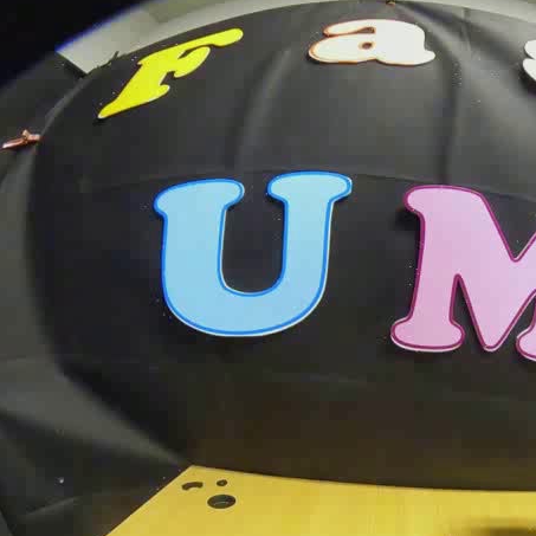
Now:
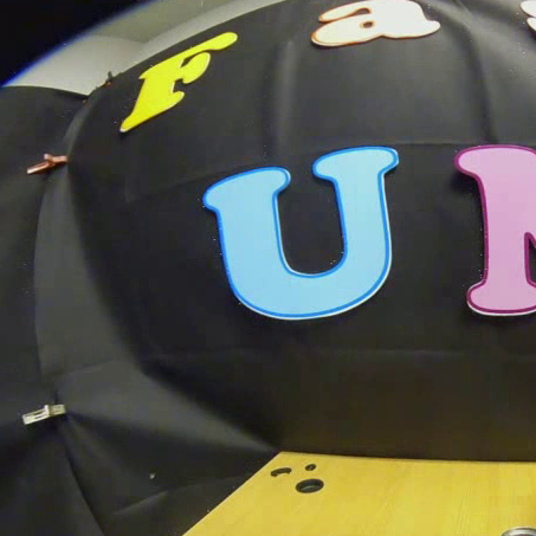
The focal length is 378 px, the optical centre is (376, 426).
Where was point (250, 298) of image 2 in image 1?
[181, 309]
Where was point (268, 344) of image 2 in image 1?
[191, 357]
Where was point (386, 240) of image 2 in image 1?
[323, 267]
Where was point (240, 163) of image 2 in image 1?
[200, 171]
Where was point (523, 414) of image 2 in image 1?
[430, 442]
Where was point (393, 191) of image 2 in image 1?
[339, 219]
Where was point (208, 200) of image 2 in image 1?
[160, 204]
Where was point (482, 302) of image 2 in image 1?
[404, 336]
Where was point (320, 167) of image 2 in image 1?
[275, 186]
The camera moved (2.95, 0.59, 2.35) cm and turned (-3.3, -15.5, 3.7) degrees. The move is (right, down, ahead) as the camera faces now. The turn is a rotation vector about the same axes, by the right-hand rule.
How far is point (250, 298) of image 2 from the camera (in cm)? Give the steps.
In image 1: (181, 309)
Lens distortion: too large to triangulate
Depth by eye: about 60.8 cm
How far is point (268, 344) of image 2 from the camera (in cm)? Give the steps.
In image 1: (191, 357)
Lens distortion: too large to triangulate
Depth by eye: about 65.9 cm
